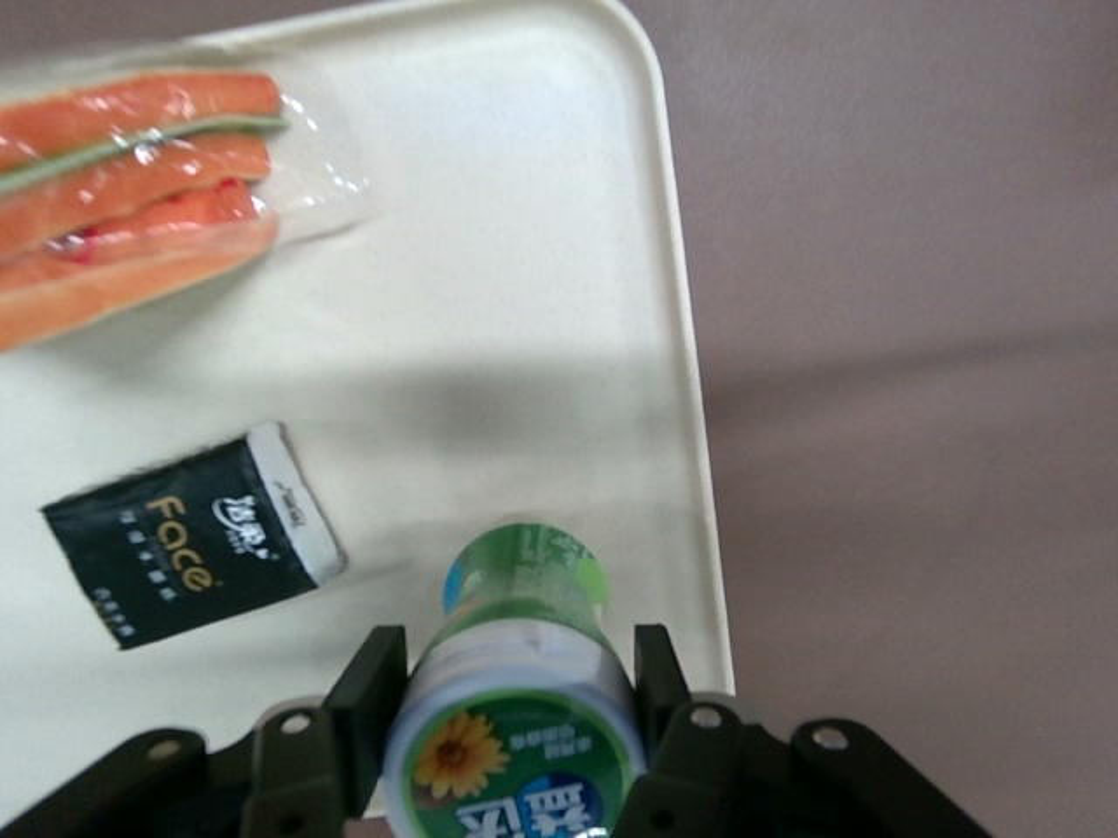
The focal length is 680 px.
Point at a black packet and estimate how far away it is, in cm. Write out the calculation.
Position in the image: (193, 542)
Edge pixels: (78, 584), (311, 498)
Apparent span = √((311 - 78)² + (584 - 498)²) = 248 px
Actual span ≈ 7.7 cm
Depth = focal length · actual span / apparent span = 680 · 7.7 / 248 = 21.1 cm
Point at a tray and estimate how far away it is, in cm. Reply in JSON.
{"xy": [472, 358], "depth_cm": 22.1}
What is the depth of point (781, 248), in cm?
21.3
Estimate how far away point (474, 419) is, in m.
0.226
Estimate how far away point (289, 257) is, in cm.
21.3
